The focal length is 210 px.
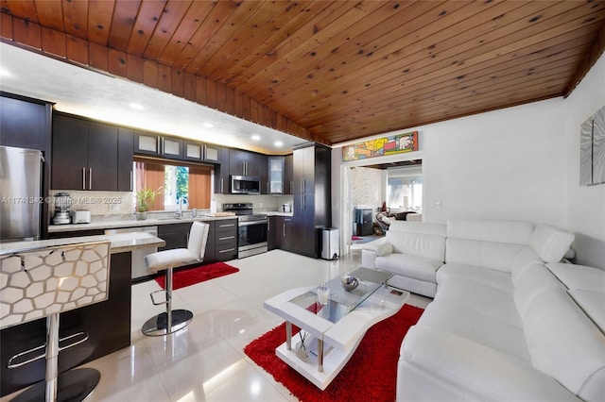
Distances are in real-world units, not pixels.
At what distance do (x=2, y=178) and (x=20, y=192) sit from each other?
19 centimetres

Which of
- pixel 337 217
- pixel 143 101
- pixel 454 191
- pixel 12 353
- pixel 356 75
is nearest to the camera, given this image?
pixel 12 353

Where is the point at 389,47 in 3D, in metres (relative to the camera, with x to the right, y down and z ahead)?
(0.75, -1.32, 1.83)

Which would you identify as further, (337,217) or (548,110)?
(337,217)

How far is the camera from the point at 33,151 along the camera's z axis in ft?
8.02

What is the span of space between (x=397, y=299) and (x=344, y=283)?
0.51 metres

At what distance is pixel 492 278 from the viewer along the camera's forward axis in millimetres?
2104

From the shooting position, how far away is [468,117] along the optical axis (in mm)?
3102

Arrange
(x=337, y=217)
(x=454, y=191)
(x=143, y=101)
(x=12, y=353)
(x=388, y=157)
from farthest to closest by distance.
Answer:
(x=337, y=217) → (x=388, y=157) → (x=454, y=191) → (x=143, y=101) → (x=12, y=353)

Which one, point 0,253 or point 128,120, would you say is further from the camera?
point 128,120

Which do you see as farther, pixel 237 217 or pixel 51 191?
pixel 237 217

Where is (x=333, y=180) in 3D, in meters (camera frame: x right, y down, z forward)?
(0.70, -0.46, 4.83)

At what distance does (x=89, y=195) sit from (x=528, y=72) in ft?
18.6

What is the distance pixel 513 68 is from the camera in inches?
80.1

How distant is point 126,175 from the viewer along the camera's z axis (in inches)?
132

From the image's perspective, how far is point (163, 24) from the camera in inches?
63.2

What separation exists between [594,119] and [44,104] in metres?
5.62

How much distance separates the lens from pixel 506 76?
217 cm

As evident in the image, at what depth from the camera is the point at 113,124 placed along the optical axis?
316 centimetres

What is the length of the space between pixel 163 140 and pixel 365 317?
403cm

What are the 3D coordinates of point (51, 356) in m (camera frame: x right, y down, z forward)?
(-1.46, 0.90, 1.24)

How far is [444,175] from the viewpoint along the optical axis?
3314 mm

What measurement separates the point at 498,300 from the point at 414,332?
116cm
